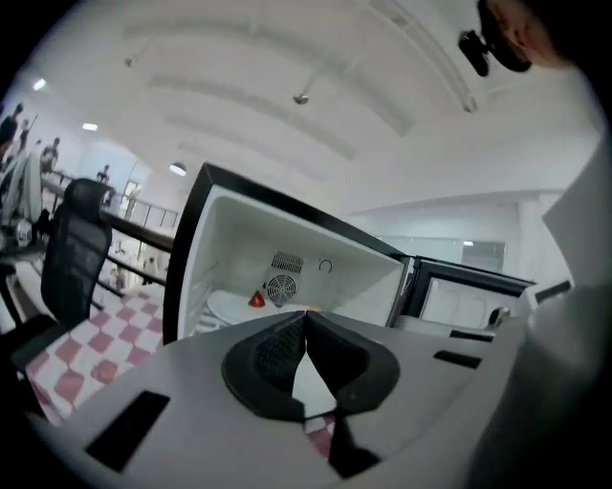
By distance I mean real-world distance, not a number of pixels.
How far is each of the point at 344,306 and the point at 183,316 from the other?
15.01 inches

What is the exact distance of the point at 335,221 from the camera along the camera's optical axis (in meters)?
0.20

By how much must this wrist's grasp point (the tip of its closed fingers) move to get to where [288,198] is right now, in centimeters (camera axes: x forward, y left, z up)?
(6.2, 3.0, 10.9)

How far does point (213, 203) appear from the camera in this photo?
5.70 inches

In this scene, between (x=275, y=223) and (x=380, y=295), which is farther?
(x=380, y=295)

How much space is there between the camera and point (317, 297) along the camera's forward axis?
1.459ft

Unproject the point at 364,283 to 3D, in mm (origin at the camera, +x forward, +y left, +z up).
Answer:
(357, -154, -106)

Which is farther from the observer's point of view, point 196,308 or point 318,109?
point 318,109

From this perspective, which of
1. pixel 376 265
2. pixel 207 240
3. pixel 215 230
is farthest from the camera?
pixel 376 265

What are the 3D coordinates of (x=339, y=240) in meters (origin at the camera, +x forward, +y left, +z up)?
(0.208, -0.050, 0.004)

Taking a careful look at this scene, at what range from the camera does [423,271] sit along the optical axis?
24.3 cm

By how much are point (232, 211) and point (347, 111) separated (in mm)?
2777

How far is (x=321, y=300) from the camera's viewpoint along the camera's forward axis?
45.2 cm

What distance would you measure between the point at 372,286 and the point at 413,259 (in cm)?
11.8

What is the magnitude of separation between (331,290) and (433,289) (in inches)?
11.65

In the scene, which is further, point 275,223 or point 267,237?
point 267,237

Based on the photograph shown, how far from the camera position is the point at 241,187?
149 mm

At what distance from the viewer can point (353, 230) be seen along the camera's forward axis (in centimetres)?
21.7

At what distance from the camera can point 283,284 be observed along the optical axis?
0.39 m

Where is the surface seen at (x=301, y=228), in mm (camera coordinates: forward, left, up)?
(202, 6, 20)

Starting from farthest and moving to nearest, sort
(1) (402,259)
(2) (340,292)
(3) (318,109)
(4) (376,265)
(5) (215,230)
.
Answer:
(3) (318,109) → (2) (340,292) → (4) (376,265) → (1) (402,259) → (5) (215,230)

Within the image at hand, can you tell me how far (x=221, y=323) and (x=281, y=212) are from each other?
0.22 m

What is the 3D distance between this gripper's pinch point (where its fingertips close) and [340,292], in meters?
0.34

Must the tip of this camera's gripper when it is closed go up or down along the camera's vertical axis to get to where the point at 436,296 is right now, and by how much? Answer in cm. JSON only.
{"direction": "down", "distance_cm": 5.1}

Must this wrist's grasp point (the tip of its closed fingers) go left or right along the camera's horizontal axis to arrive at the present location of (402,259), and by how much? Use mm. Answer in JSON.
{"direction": "right", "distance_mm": 206}

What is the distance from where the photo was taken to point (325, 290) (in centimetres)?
45.4

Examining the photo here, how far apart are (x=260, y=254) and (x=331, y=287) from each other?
0.821ft
